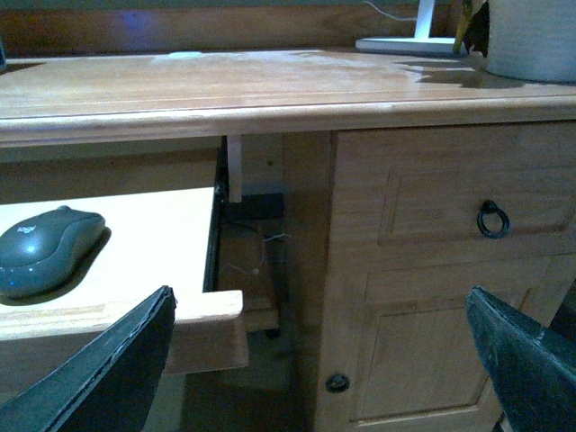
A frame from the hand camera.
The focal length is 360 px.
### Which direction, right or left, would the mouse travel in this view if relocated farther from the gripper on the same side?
left

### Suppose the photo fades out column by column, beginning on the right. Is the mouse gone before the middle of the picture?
no

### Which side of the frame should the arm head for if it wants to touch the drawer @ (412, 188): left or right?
right

